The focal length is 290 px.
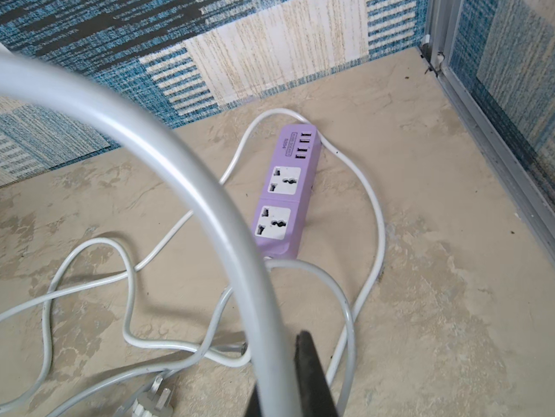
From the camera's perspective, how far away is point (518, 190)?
1.073 ft

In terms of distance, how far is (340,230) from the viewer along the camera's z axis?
317 millimetres

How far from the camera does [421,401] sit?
0.775 feet

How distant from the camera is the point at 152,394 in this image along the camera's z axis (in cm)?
28.7

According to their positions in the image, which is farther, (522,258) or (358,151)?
(358,151)

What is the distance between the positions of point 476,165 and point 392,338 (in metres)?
0.194

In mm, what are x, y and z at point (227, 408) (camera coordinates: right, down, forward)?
(-45, 170, 279)

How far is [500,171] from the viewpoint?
1.133ft

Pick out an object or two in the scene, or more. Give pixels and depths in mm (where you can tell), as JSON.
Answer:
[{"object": "purple strip", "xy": [287, 188], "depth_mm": 323}, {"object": "white cord", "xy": [152, 131]}]

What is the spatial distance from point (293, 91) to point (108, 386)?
413 millimetres

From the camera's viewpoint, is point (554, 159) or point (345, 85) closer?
point (554, 159)

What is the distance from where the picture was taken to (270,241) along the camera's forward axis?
0.994 ft

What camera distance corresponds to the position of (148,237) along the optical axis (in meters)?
0.395

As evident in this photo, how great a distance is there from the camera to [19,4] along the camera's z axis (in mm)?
342

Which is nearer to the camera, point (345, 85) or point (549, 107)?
point (549, 107)

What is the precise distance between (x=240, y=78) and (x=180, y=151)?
0.438 meters

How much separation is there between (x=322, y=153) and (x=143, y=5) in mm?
282

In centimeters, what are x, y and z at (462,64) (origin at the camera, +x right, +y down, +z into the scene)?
(26.6, -19.3, 39.0)
